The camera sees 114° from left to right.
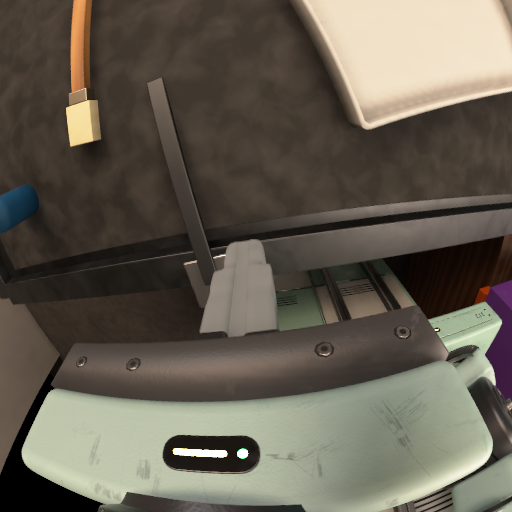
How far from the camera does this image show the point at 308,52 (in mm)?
249

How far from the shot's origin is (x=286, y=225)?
0.38m

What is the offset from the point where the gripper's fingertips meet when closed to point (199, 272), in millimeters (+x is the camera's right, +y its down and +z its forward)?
(-77, 24, 218)

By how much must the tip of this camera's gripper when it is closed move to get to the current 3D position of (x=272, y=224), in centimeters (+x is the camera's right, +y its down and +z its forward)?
(2.9, -4.6, 22.2)

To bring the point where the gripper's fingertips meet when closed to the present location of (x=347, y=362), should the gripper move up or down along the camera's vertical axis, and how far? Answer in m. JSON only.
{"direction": "down", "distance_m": 0.024}

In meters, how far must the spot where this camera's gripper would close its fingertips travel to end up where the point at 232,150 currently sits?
0.21

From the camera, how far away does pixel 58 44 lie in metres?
0.21

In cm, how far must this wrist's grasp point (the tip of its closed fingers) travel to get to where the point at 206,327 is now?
7.0

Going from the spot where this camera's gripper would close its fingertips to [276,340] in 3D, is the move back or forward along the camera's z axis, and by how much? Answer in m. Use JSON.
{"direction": "back", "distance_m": 0.090}

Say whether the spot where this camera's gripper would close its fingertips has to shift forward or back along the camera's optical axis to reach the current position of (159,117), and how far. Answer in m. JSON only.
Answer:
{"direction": "forward", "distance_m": 0.130}

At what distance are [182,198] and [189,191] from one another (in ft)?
0.04

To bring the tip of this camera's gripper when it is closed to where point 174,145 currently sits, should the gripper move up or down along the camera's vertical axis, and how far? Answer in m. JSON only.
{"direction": "up", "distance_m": 0.140}

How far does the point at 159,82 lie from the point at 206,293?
0.31 meters

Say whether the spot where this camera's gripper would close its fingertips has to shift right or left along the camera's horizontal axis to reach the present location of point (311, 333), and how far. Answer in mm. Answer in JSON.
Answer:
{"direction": "right", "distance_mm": 19}

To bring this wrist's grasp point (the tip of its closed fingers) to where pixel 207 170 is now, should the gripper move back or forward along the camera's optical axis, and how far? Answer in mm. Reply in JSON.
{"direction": "forward", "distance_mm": 175}

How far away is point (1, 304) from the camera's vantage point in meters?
1.26

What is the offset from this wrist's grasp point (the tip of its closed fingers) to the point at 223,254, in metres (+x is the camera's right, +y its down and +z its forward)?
(-0.040, -0.002, 0.208)

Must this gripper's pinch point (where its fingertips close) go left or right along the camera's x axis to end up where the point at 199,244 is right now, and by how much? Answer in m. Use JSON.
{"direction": "left", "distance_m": 0.072}

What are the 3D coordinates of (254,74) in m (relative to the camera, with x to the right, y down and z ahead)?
(-0.002, -0.225, 0.266)

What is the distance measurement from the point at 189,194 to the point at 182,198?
0.01 metres
